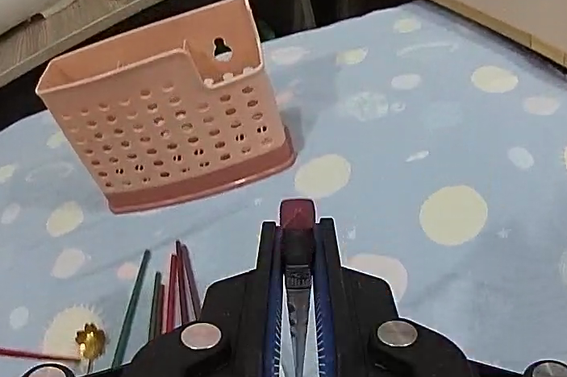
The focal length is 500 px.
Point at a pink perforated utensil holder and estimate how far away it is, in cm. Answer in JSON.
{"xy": [167, 109], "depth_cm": 39.0}
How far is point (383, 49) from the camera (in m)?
0.56
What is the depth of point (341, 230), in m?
0.38
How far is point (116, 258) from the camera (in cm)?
40.6
